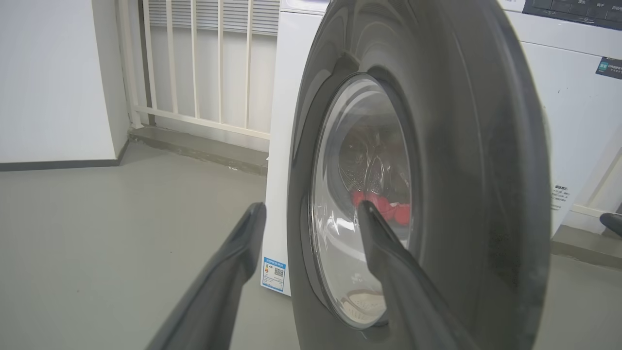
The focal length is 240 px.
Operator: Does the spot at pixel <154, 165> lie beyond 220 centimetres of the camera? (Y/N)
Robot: N
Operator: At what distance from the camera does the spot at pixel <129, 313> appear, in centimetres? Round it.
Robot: around 57 centimetres
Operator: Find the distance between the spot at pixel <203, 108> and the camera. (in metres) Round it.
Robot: around 1.32 metres
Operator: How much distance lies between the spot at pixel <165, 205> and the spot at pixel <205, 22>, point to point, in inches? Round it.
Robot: around 35 inches
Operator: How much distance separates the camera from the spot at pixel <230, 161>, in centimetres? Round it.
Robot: around 138 centimetres
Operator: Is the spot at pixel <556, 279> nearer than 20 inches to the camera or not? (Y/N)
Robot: N
